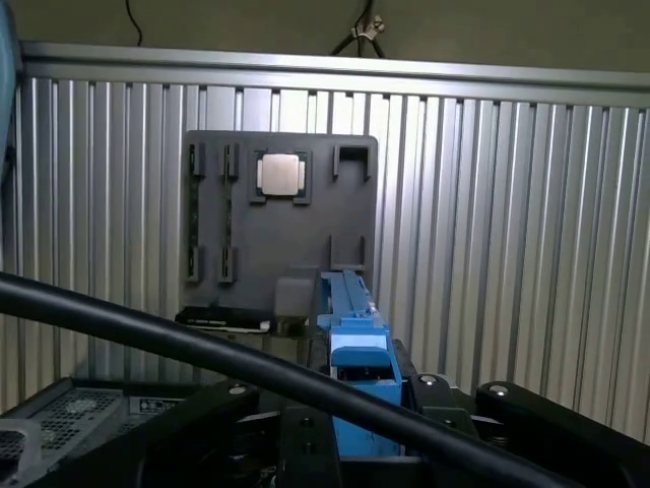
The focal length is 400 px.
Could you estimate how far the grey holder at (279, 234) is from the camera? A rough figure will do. It's 17 inches away.
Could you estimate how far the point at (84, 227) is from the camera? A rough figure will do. It's 17 inches away.
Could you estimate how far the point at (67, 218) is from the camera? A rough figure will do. It's 17 inches away.
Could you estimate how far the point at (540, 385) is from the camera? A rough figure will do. It's 18 inches away.
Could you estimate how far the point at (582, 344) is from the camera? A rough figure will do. It's 18 inches away.
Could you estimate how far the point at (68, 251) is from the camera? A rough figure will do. It's 17 inches away.
